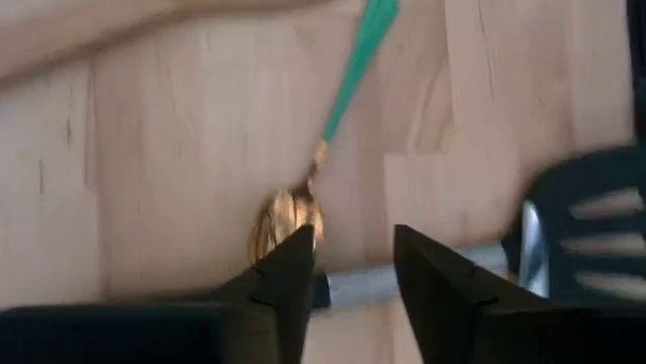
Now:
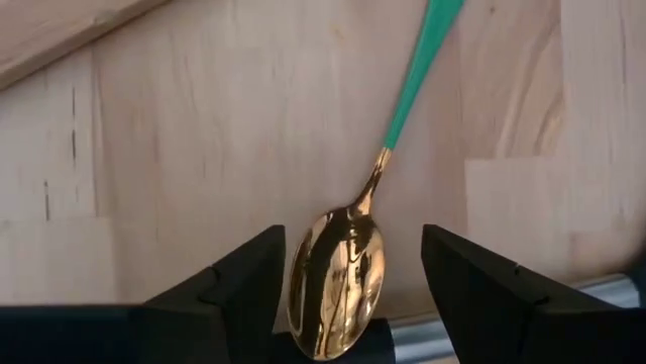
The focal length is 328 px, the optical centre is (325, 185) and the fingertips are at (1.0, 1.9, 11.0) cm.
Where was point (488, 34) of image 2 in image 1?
[399, 64]
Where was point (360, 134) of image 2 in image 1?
[304, 133]
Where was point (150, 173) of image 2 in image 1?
[135, 159]
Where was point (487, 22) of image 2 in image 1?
[399, 55]
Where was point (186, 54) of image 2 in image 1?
[168, 67]
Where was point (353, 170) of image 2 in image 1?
[298, 159]
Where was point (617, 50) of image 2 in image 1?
[487, 77]
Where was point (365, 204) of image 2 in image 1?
[309, 187]
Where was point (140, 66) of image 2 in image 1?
[129, 75]
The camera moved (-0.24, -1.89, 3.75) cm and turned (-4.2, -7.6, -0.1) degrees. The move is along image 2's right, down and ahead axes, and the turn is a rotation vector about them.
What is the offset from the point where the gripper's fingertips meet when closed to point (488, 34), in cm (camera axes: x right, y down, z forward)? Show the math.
In image 1: (399, 64)
Lens distortion: small
Without the rotation = (399, 64) rotated by (4.2, 7.6, 0.1) degrees = (450, 30)
Disparity in x = 450 - 488 = -38 px
Pixels from centre = 450 - 325 = 125 px
Depth = (focal length * move right - pixels from centre * move ahead) / disparity = (328 * (-0.24) - 125 * 3.75) / (-38) = (-78.72 - 468.75) / (-38) = -547.47 / (-38) = 14.4 cm
Right of the camera = (x - centre x) * depth / focal length = (488 - 325) * 14.4 / 328 = 7.2 cm
Down from the camera = (y - centre y) * depth / focal length = (34 - 185) * 14.4 / 328 = -6.6 cm
Offset = (right, down, depth) - fingertips = (7.2, -6.6, 14.4) - (1.0, 1.9, 11.0) = (6.2, -8.5, 3.4) cm
Between the fingers? no
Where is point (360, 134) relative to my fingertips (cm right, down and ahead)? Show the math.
In image 1: (304, 133)
Lens distortion: small
Without the rotation = (304, 133) rotated by (4.2, 7.6, 0.1) degrees = (348, 108)
Disparity in y = 108 - 134 = -26 px
Pixels from centre = 108 - 185 = -77 px
Depth = (focal length * move down - pixels from centre * move ahead) / disparity = (328 * (-1.89) - (-77) * 3.75) / (-26) = (-619.92 - (-288.75)) / (-26) = -331.17 / (-26) = 12.7 cm
Right of the camera = (x - centre x) * depth / focal length = (360 - 325) * 12.7 / 328 = 1.4 cm
Down from the camera = (y - centre y) * depth / focal length = (134 - 185) * 12.7 / 328 = -2.0 cm
Offset = (right, down, depth) - fingertips = (1.4, -2.0, 12.7) - (1.0, 1.9, 11.0) = (0.4, -3.9, 1.7) cm
Between the fingers? no
